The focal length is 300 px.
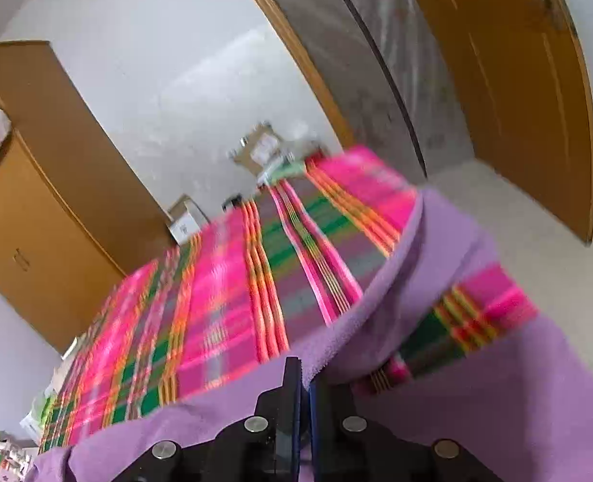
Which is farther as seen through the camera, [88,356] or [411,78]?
[411,78]

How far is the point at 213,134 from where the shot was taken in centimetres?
131.2

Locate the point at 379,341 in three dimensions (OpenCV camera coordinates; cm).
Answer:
(5.6, 6.6, 18.4)

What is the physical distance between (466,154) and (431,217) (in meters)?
1.815

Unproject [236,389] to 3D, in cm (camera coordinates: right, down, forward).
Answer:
(-4.8, 11.2, 20.3)

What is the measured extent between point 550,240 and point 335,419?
1330 millimetres

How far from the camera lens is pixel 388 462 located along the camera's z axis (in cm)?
5.3

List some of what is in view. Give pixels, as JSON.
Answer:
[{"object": "wooden wardrobe", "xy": [33, 199]}]

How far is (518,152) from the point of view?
1112mm

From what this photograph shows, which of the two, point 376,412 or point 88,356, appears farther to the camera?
point 88,356

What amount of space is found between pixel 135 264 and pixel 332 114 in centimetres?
108.3

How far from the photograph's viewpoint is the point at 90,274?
95.5 cm

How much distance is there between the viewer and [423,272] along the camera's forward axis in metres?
0.216

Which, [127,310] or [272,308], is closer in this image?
[272,308]

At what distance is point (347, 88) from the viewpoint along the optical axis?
1.481 metres

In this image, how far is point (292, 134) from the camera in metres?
1.336

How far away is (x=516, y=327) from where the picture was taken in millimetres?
141

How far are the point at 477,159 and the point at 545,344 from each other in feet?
6.368
